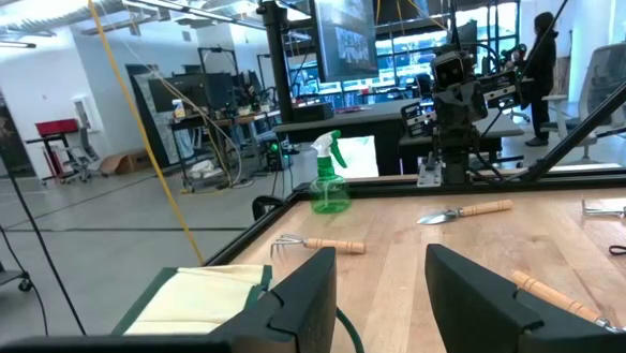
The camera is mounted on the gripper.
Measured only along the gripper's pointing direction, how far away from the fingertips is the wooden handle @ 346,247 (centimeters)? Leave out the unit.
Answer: 37.7
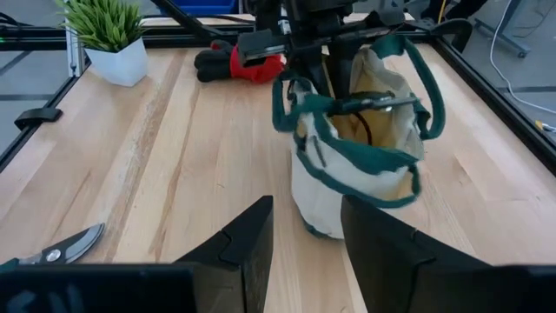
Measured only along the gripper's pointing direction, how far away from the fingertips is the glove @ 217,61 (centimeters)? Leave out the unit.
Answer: 41.6
